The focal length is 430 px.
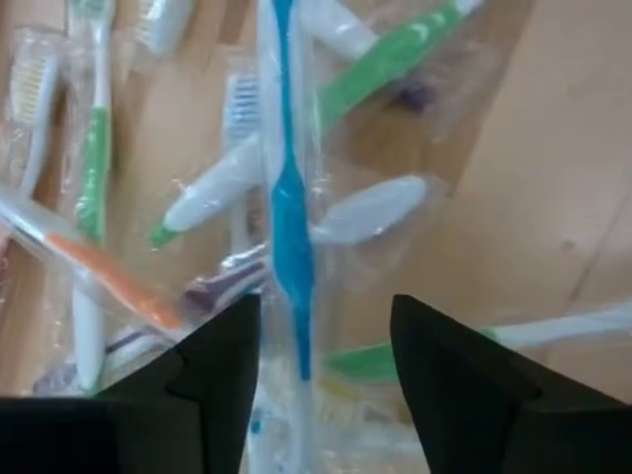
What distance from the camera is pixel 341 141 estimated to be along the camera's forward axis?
0.144 metres

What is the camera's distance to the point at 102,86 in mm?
163

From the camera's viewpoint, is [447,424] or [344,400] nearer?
[447,424]

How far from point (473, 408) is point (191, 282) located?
0.344 ft

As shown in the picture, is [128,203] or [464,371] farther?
[128,203]

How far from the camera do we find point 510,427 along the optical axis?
0.060 metres

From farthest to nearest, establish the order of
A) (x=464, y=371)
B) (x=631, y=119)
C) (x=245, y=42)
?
(x=245, y=42) → (x=631, y=119) → (x=464, y=371)

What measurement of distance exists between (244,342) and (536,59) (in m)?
0.116

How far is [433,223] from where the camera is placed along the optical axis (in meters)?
0.138

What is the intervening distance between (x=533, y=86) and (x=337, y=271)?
3.18 inches

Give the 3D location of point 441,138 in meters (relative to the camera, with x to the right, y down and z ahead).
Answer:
(0.039, -0.031, 0.137)

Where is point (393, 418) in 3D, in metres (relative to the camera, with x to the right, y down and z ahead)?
(0.025, 0.060, 0.144)

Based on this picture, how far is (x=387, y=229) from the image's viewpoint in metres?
0.141

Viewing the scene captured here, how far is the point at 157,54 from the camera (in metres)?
0.154

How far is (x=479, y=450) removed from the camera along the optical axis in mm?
68

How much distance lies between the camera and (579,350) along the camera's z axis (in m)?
0.130

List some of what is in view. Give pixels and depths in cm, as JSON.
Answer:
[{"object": "blue-and-white toothbrush", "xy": [286, 225], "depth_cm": 11.3}]

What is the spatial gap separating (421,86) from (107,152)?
12.0 centimetres
